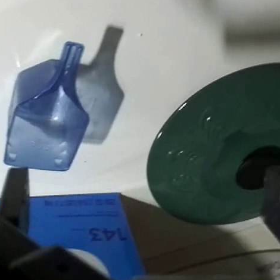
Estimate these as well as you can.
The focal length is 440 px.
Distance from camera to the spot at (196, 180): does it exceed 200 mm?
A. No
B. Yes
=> B.
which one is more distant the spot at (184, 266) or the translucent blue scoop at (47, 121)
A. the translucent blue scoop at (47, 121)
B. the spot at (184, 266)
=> B.
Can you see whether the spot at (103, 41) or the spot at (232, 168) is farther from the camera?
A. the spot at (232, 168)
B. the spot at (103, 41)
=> A.
